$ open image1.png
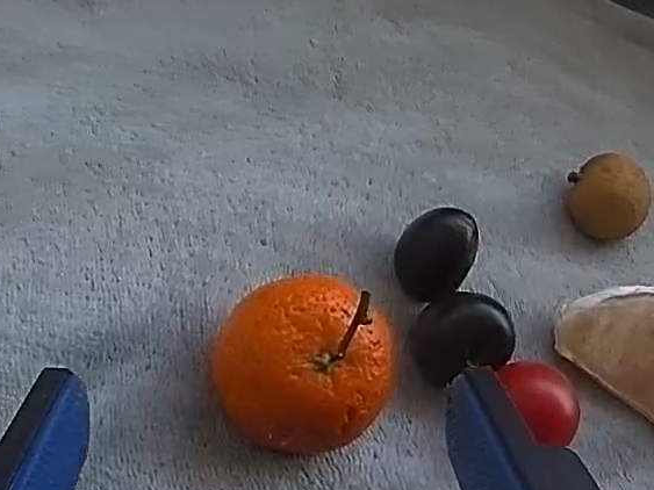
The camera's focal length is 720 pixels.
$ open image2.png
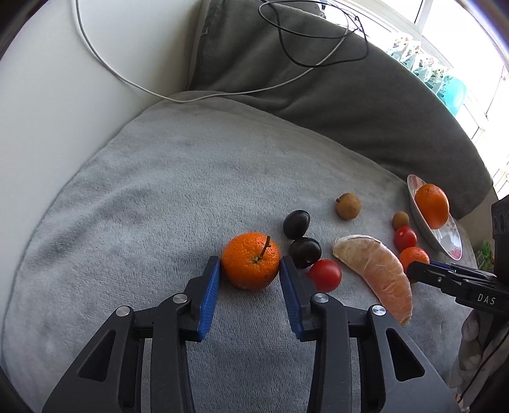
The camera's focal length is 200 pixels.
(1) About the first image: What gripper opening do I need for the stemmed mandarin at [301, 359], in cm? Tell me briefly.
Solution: About 3.6 cm, judging by the image.
